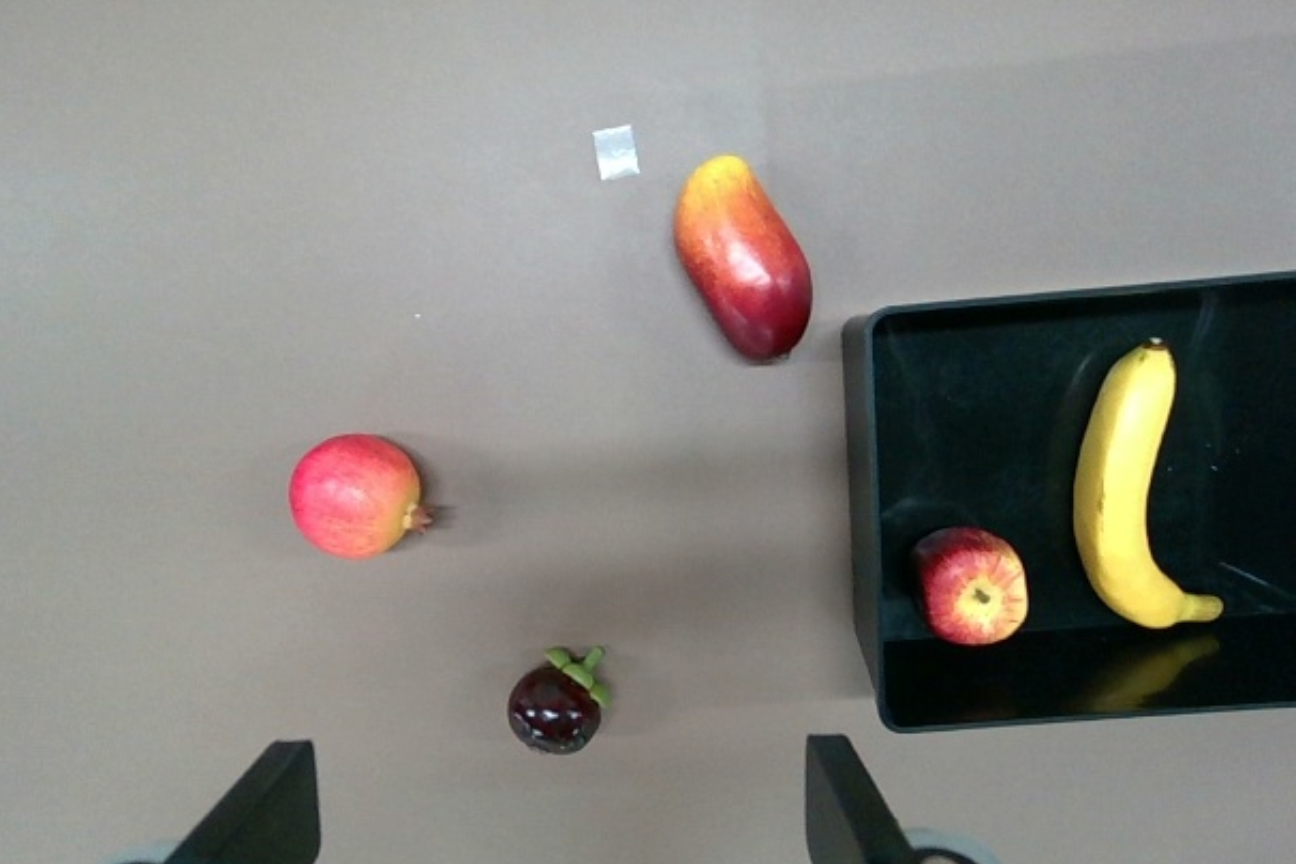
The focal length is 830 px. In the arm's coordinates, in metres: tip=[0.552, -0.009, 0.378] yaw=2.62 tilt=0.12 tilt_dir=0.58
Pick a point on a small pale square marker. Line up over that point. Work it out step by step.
Small pale square marker: pixel (616, 150)
Spot straight below the gripper: (635, 423)
Error right in the image ≈ -0.009 m
Error up in the image ≈ 0.170 m
Image right, in the arm's axes = (cos(yaw), sin(yaw)) = (cos(2.62), sin(2.62)) = (-0.867, 0.498)
Image up, in the arm's axes = (-sin(yaw), cos(yaw)) = (-0.498, -0.867)
Move = error right · image right + error up · image up = -0.009 · (-0.867, 0.498) + 0.170 · (-0.498, -0.867) = (-0.077, -0.152) m
New position = tip + move = (0.552, -0.009) + (-0.077, -0.152) = (0.475, -0.161) m
Length of the move = √((-0.077)² + (-0.152)²) = 0.170 m
Already lined up (within 0.02 m)? 0.170 ≥ 0.02, so no
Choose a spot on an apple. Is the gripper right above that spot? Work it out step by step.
Apple: pixel (969, 587)
Spot straight below the gripper: (635, 423)
Error right in the image ≈ 0.199 m
Error up in the image ≈ -0.089 m
Image right, in the arm's axes = (cos(yaw), sin(yaw)) = (cos(2.62), sin(2.62)) = (-0.867, 0.498)
Image up, in the arm's axes = (-sin(yaw), cos(yaw)) = (-0.498, -0.867)
Move = error right · image right + error up · image up = 0.199 · (-0.867, 0.498) + (-0.089) · (-0.498, -0.867) = (-0.128, 0.176) m
New position = tip + move = (0.552, -0.009) + (-0.128, 0.176) = (0.424, 0.167) m
Length of the move = √((-0.128)² + 0.176²) = 0.218 m
Lined up (within 0.02 m)? 0.218 ≥ 0.02, so no
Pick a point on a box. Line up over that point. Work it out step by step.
Box: pixel (862, 501)
Spot straight below the gripper: (635, 423)
Error right in the image ≈ 0.134 m
Error up in the image ≈ -0.037 m
Image right, in the arm's axes = (cos(yaw), sin(yaw)) = (cos(2.62), sin(2.62)) = (-0.867, 0.498)
Image up, in the arm's axes = (-sin(yaw), cos(yaw)) = (-0.498, -0.867)
Move = error right · image right + error up · image up = 0.134 · (-0.867, 0.498) + (-0.037) · (-0.498, -0.867) = (-0.098, 0.099) m
New position = tip + move = (0.552, -0.009) + (-0.098, 0.099) = (0.454, 0.090) m
Length of the move = √((-0.098)² + 0.099²) = 0.139 m
Already lined up (within 0.02 m)? 0.139 ≥ 0.02, so no
